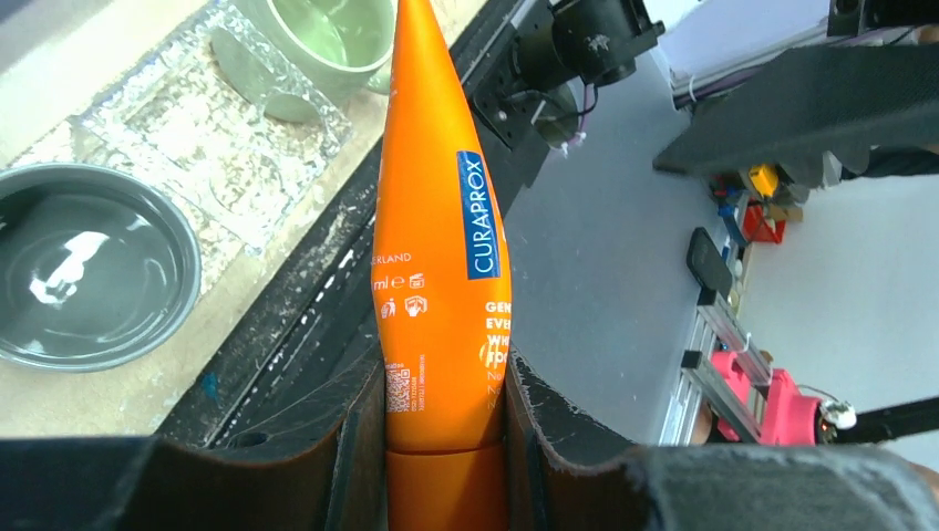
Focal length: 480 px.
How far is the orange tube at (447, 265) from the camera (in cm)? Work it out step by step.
Physical span ≈ 3.4 cm
Endpoints: (372, 265), (508, 265)
Apparent span = 508 − 372 = 136 px
Depth = focal length × physical span ÷ apparent span = 480 × 3.4 ÷ 136 = 12.0 cm
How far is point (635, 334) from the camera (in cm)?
62.9
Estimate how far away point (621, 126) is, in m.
0.648
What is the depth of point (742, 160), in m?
0.117
